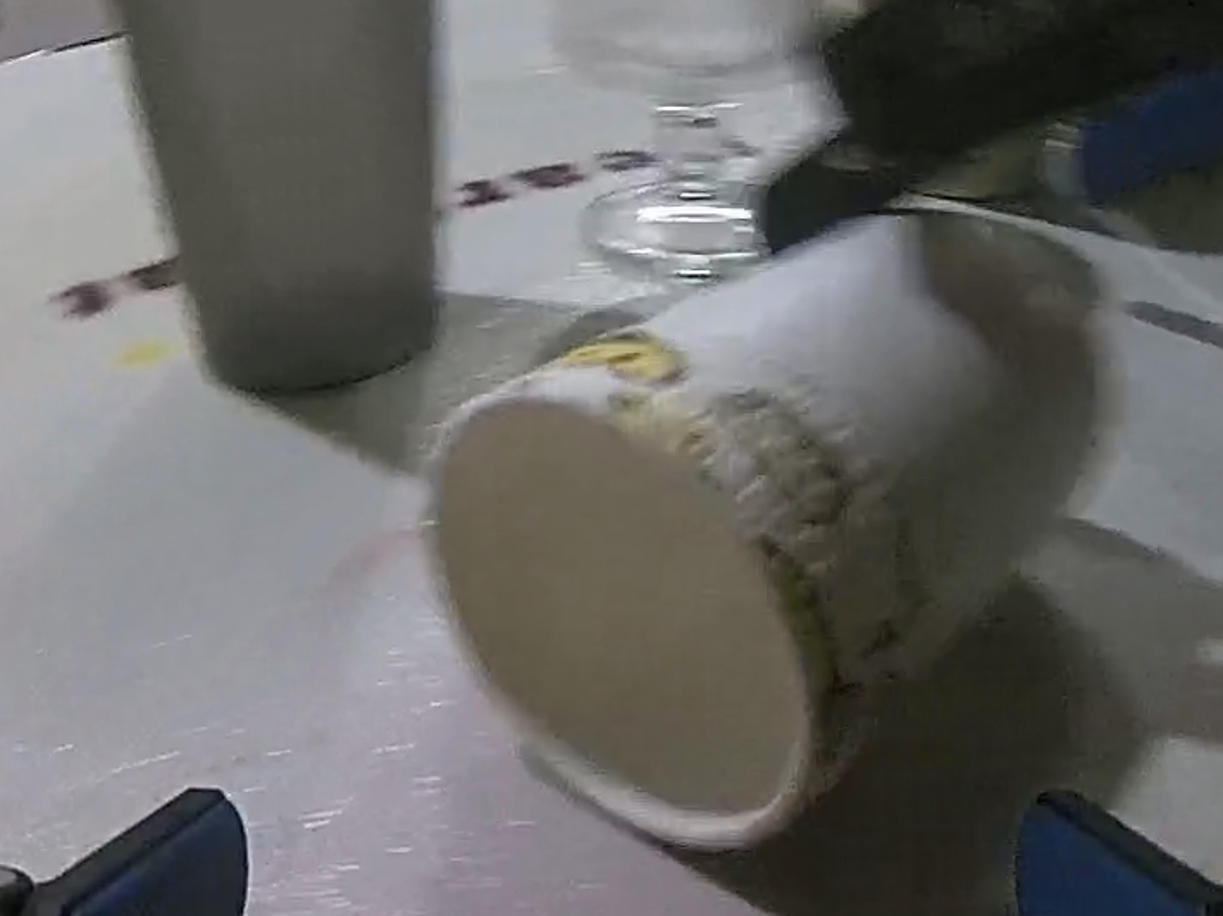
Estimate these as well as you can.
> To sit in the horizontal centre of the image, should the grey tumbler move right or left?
right
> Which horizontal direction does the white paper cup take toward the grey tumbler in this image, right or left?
left
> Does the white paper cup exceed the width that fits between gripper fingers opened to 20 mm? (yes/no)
yes
